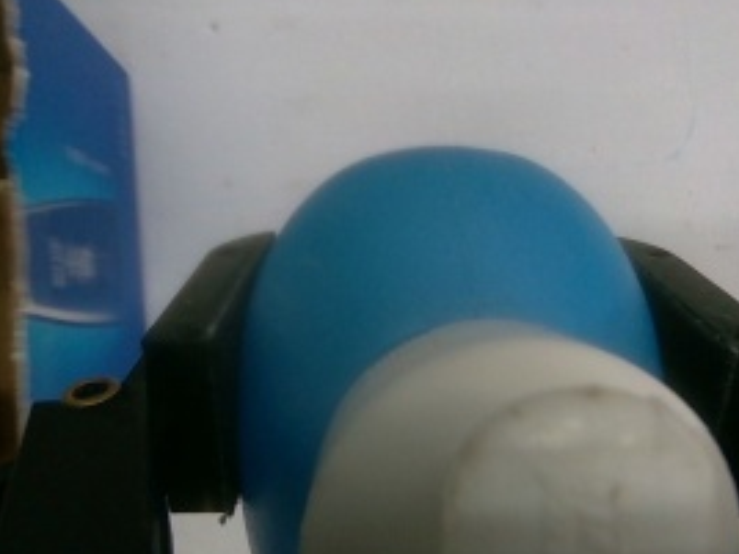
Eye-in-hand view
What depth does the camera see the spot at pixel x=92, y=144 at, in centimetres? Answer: 30.7
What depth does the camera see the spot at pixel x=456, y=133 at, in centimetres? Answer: 39.6
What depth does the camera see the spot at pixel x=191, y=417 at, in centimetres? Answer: 7.7
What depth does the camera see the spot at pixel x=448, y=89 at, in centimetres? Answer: 39.5
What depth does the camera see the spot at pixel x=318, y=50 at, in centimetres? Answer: 38.8
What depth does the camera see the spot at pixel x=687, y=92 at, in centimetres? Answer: 40.6
